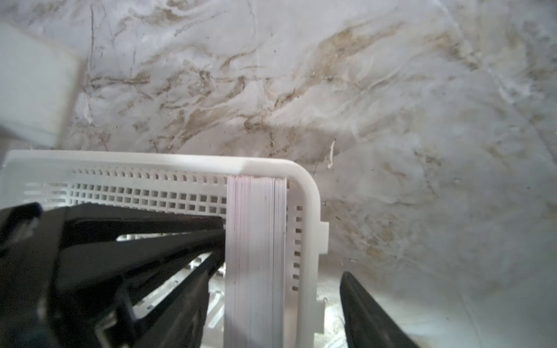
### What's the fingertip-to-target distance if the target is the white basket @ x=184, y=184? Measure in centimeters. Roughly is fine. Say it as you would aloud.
ten centimetres

